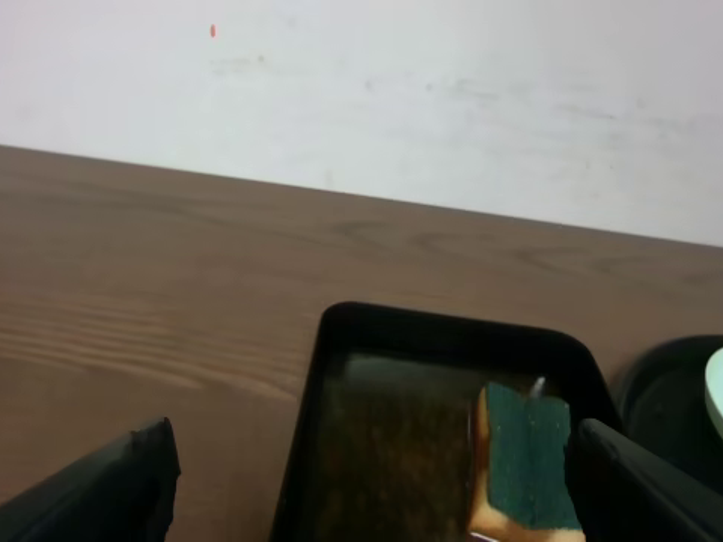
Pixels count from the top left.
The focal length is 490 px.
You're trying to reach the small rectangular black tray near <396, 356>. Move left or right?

Right.

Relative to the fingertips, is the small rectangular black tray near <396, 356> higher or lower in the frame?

Higher.

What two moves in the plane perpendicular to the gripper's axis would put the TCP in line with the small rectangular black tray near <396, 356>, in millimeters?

18 millimeters right, 141 millimeters down.

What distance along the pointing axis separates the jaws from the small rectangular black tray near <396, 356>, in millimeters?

225 millimeters.

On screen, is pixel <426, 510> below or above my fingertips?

Below.

